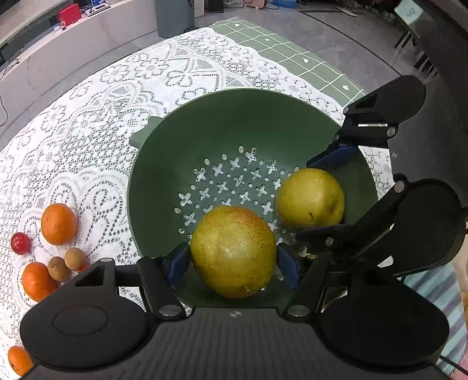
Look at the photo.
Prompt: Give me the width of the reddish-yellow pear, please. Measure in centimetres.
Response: A gripper closing on the reddish-yellow pear needs an opening of about 5.6 cm.

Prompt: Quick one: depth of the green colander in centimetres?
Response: From the viewpoint of this photo, the green colander is 21.8 cm away.

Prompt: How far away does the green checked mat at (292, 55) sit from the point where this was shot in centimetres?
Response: Relative to the camera, the green checked mat sits at a depth of 36.5 cm.

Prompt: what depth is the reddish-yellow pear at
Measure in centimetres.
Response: From the lens, the reddish-yellow pear is about 12.7 cm away.

